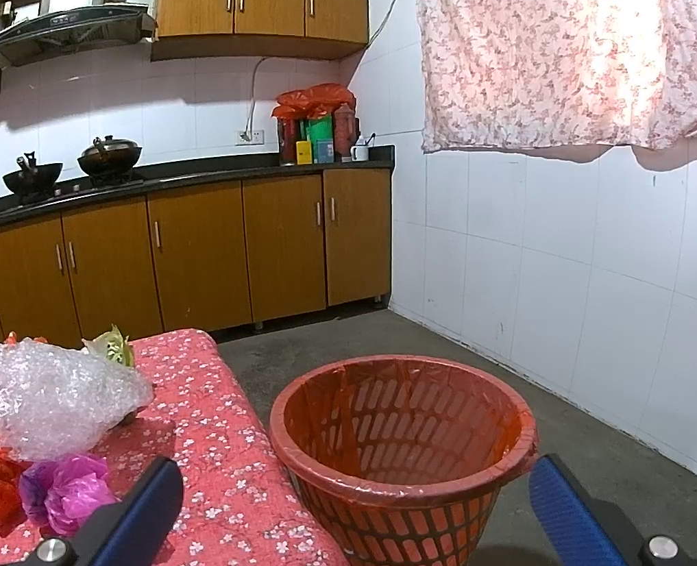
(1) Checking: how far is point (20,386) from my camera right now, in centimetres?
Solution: 30 centimetres
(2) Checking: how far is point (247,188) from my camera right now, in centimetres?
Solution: 177 centimetres
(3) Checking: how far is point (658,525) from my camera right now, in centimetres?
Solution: 69 centimetres
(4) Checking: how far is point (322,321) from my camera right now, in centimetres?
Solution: 212 centimetres
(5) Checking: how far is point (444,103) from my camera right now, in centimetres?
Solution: 162 centimetres
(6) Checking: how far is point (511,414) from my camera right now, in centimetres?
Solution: 43 centimetres
